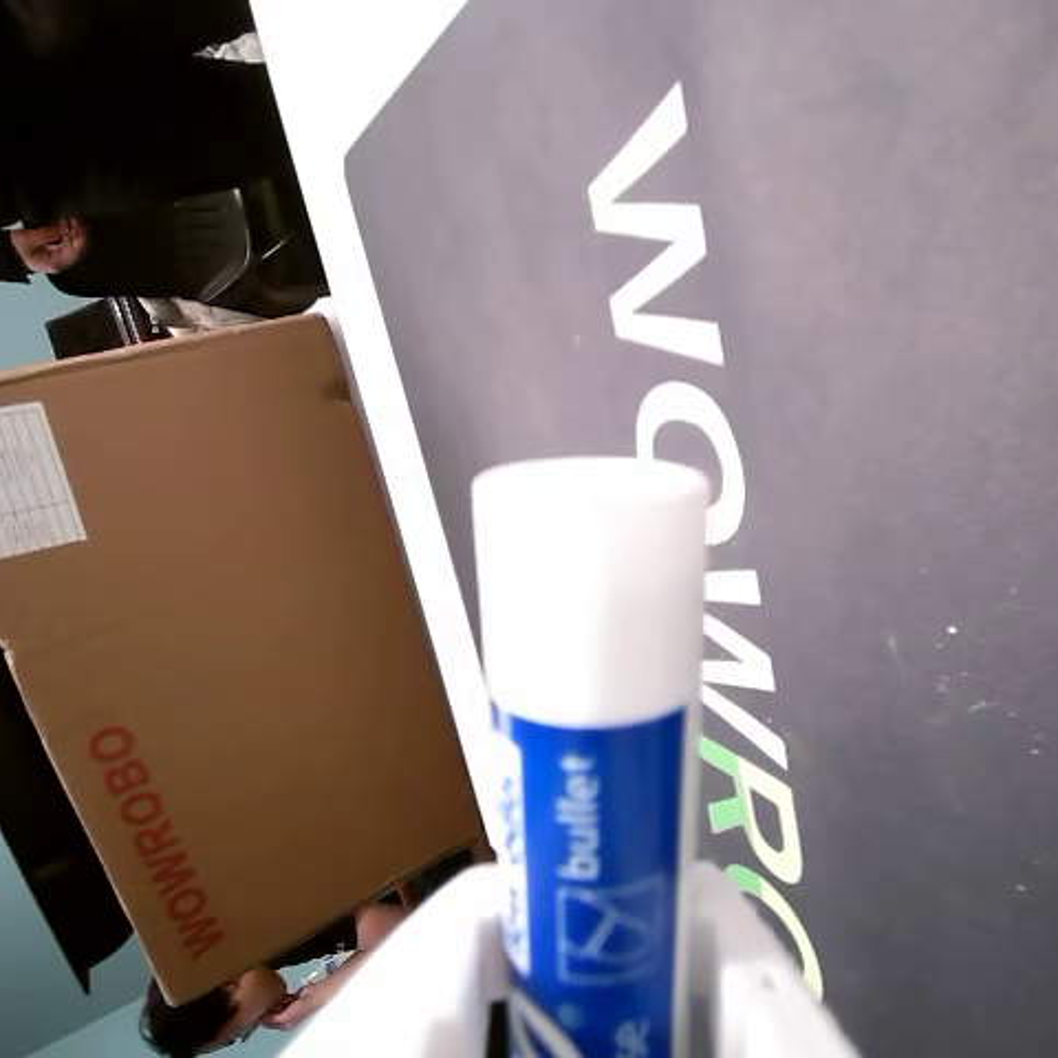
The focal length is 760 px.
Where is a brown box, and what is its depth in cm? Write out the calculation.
Location: (170, 664)
Edge pixels: (111, 353), (306, 937)
Size in the image = √((306 - 111)² + (937 - 353)²) = 616 px
Real size ≈ 39.6 cm
Depth = focal length · real size / size in the image = 760 · 39.6 / 616 = 48.9 cm
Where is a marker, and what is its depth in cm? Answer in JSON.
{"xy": [589, 752], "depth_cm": 7.2}
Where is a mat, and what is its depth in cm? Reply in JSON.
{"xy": [1028, 439], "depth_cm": 10.6}
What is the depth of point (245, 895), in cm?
50.3
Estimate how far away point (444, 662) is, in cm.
42.1
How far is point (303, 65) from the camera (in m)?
0.304
